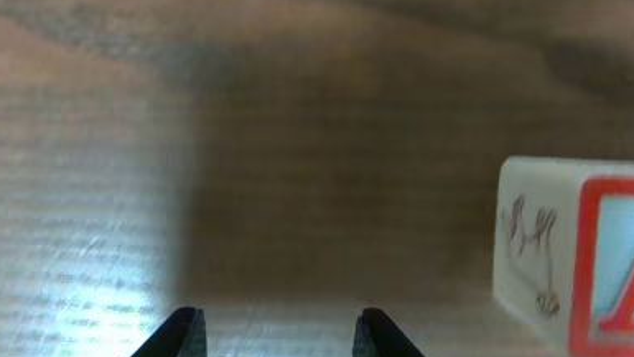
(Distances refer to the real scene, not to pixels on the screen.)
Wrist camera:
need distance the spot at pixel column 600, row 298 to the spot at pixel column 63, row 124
Approximately 0.101 m.

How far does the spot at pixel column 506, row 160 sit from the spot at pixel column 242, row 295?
About 0.061 m apart.

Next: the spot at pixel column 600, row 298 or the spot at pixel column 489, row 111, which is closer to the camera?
Closer: the spot at pixel column 600, row 298

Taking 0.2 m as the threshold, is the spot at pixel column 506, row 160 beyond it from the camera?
no

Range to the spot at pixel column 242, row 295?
It's roughly 0.112 m from the lens.

